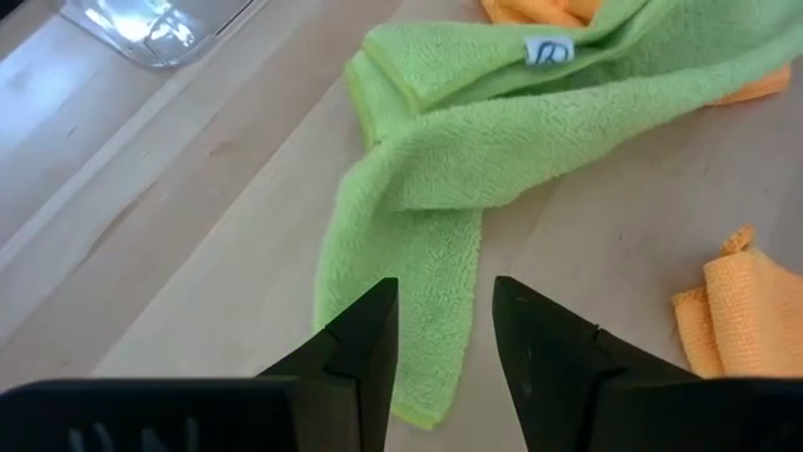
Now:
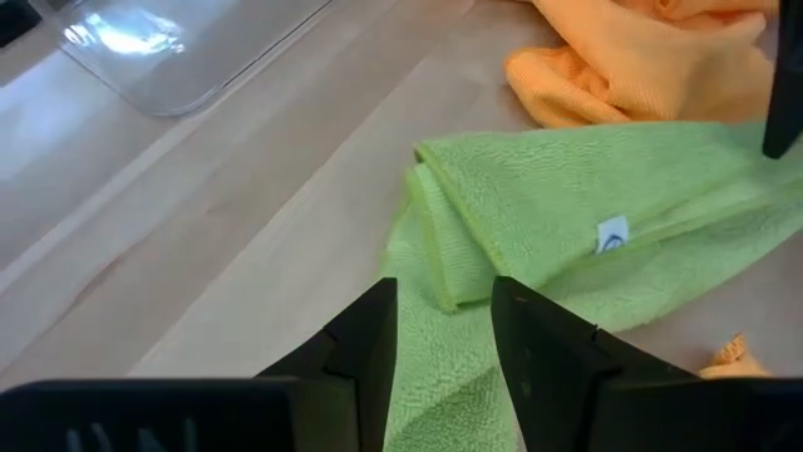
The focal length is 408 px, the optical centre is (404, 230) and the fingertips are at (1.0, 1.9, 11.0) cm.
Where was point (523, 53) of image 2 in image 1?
out of view
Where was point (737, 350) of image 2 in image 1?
[742, 240]
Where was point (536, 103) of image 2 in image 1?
[497, 7]
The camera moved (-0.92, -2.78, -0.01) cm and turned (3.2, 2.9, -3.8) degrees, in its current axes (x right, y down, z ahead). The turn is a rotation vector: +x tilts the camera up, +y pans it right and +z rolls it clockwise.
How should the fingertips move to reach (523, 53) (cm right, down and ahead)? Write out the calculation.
Same point in image 1: out of view, so can't triangulate
Depth ~ 25.1 cm
Right of the camera = (x - centre x) * depth / focal length = (523 - 404) * 25.1 / 408 = 7.3 cm
Down from the camera = (y - centre y) * depth / focal length = (53 - 230) * 25.1 / 408 = -10.9 cm
Offset = (right, down, depth) - fingertips = (7.3, -10.9, 25.1) - (1.0, 1.9, 11.0) = (6.3, -12.8, 14.1) cm
Would the fingertips close on that exact spot? no
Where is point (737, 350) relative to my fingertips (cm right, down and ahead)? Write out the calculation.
Same point in image 1: (742, 240)
Lens distortion: small
Without the rotation = (742, 240) rotated by (-3.2, -2.9, 3.8) degrees = (708, 283)
Disparity in y = 283 - 350 = -67 px
Pixels from centre = 283 - 230 = 53 px
Depth = (focal length * move down - pixels from centre * move ahead) / disparity = (408 * (-2.78) - 53 * (-0.01)) / (-67) = (-1134.24 - (-0.53)) / (-67) = -1133.71 / (-67) = 16.9 cm
Right of the camera ~ 14.0 cm
Down from the camera ~ 5.1 cm
Offset = (right, down, depth) - fingertips = (14.0, 5.1, 16.9) - (1.0, 1.9, 11.0) = (13.0, 3.2, 5.9) cm
Would the fingertips close on that exact spot? no
